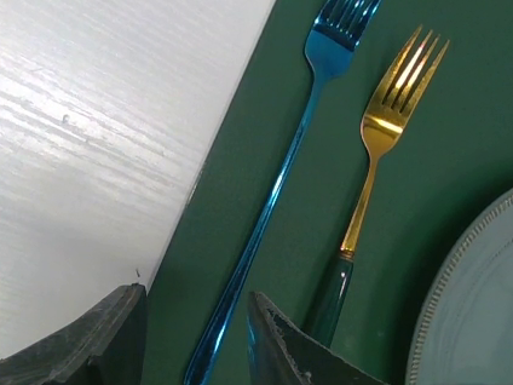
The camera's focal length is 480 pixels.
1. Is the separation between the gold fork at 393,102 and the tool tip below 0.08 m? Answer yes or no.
no
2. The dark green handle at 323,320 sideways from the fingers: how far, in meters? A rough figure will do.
right by 0.06 m
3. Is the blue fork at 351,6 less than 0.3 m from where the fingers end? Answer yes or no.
yes
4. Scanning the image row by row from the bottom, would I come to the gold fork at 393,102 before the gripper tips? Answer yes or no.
no
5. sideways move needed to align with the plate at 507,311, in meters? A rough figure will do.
right by 0.17 m
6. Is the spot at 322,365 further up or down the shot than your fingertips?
down
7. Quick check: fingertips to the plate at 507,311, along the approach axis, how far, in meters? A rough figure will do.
0.06 m
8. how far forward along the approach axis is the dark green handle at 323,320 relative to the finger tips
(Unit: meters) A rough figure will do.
0.04 m
